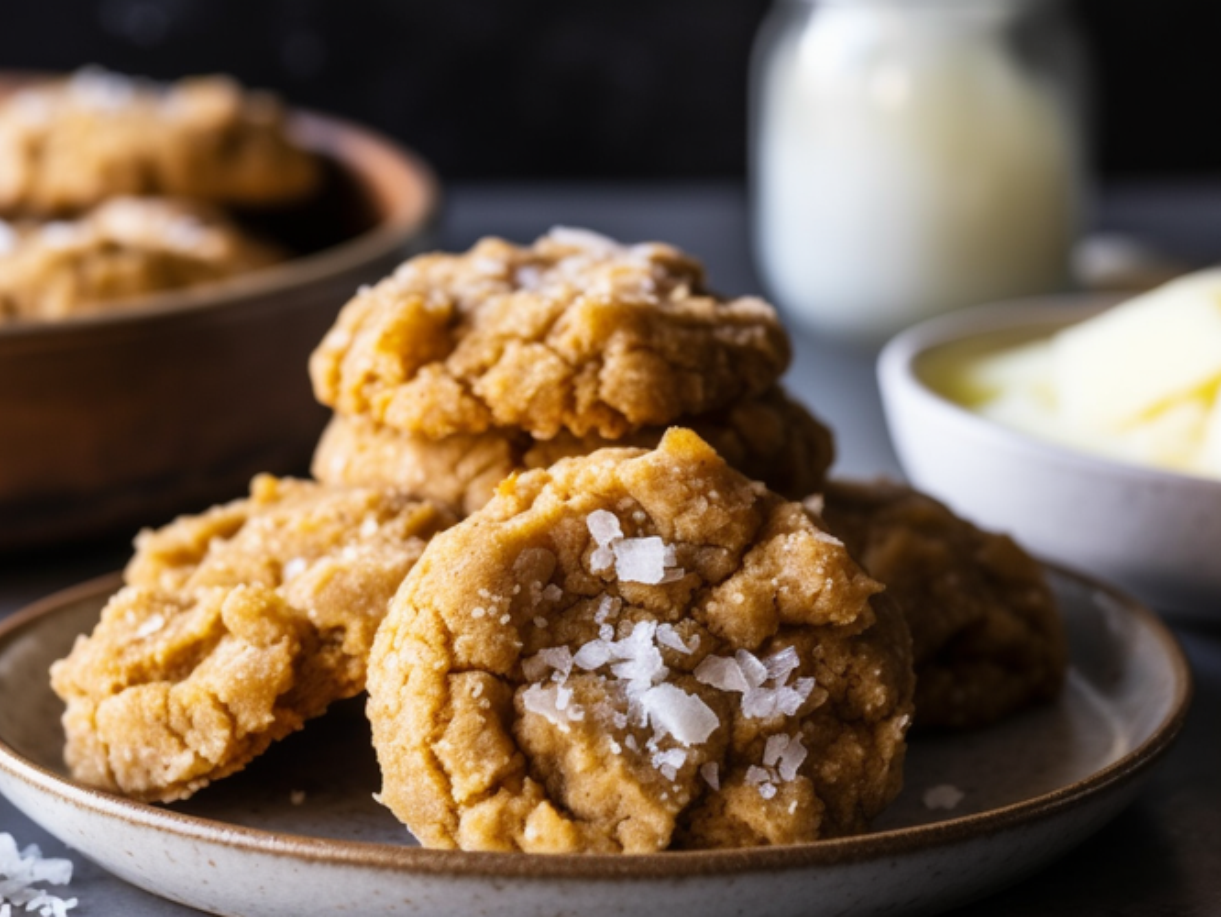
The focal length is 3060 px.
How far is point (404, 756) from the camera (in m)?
0.399
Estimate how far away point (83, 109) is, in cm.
69.4
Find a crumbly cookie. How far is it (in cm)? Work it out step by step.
Position in the image: (638, 668)
Edges: (367, 679), (910, 661)
Span in the image = sqrt((910 - 367)^2 + (679 - 661)^2) = 543 px
Actual span ≈ 7.1 cm
Distance = focal length * actual span / span in the image = 3060 * 7.1 / 543 = 40.0 cm
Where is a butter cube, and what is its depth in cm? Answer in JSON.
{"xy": [1176, 349], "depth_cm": 54.7}
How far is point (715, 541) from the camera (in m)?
0.408
